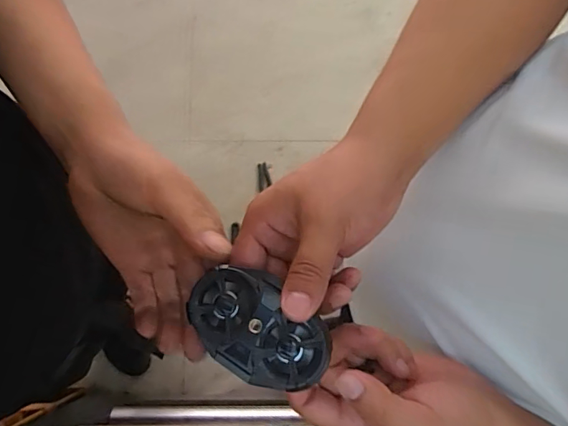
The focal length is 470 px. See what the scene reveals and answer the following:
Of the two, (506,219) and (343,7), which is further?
(343,7)

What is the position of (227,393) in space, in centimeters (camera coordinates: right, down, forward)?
(-15.7, 50.0, 128.2)

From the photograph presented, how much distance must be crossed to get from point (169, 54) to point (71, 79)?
1.373m

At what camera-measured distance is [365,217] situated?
276mm

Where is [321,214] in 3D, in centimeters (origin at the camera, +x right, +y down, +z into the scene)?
(2.1, 0.1, 26.9)

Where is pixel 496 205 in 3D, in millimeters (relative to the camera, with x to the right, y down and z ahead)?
(134, -5, 304)

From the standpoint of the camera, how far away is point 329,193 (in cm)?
27.5

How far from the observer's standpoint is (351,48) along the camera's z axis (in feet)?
5.309

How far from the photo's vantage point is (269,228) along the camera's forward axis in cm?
29.1

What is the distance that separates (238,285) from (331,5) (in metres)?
1.605

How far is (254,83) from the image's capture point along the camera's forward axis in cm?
156.1

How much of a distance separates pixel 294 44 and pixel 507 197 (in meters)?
1.453

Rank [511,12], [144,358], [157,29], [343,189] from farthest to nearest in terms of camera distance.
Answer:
[157,29], [144,358], [511,12], [343,189]

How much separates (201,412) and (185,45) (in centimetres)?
117.5

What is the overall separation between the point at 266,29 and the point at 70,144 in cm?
146.3

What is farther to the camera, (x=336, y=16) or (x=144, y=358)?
(x=336, y=16)

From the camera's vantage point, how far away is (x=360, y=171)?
0.281 meters

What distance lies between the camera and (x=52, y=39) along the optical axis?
31.5cm

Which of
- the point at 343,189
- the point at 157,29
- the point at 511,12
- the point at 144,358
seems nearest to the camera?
the point at 343,189

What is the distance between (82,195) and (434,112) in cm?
23.5

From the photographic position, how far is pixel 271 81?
1.573 metres

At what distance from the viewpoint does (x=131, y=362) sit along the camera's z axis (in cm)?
130.0

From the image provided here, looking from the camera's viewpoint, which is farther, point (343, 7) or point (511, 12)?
point (343, 7)
